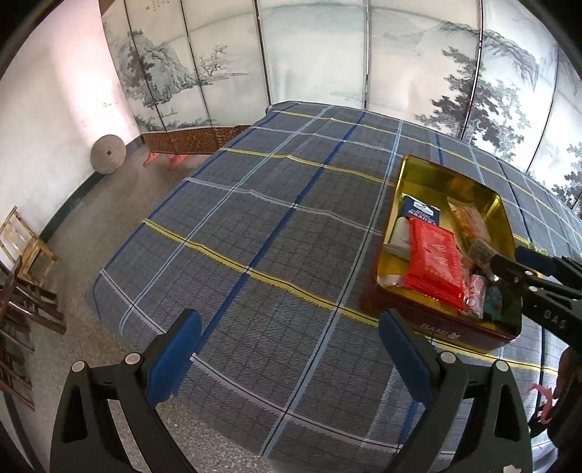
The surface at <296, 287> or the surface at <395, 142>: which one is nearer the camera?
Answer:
surface at <296, 287>
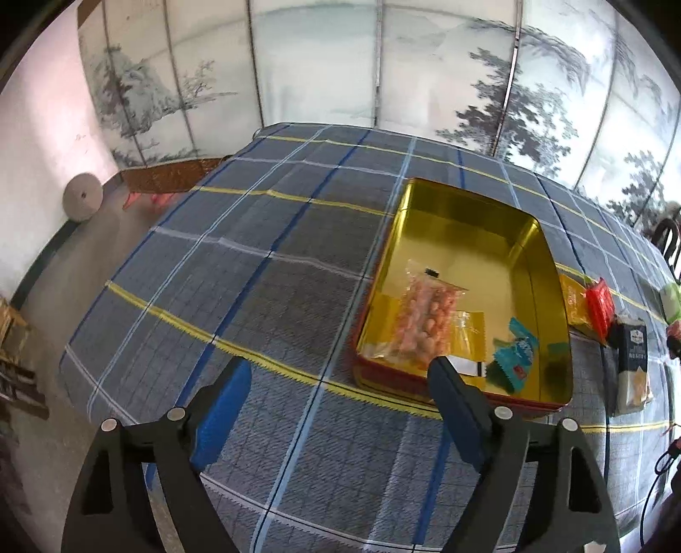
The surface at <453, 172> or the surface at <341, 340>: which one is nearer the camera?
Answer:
surface at <341, 340>
